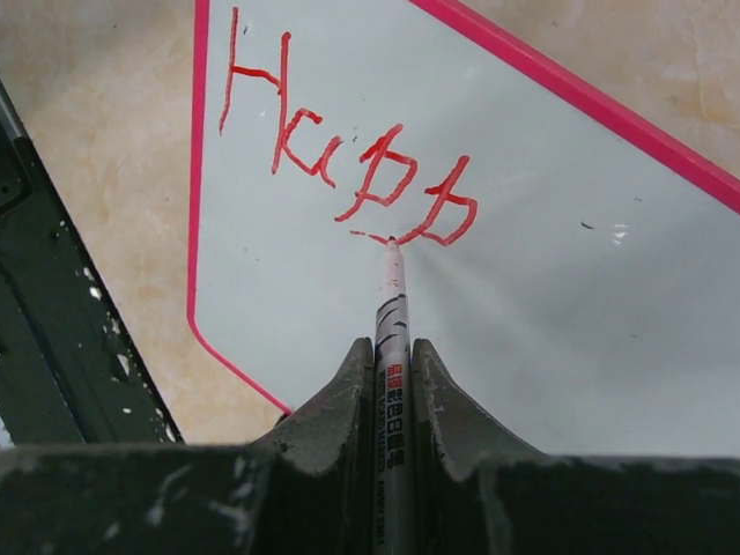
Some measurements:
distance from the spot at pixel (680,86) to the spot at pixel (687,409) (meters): 0.268
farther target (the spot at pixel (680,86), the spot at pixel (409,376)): spot at pixel (680,86)
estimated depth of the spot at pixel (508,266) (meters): 0.181
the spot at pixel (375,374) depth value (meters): 0.115
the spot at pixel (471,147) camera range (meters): 0.163
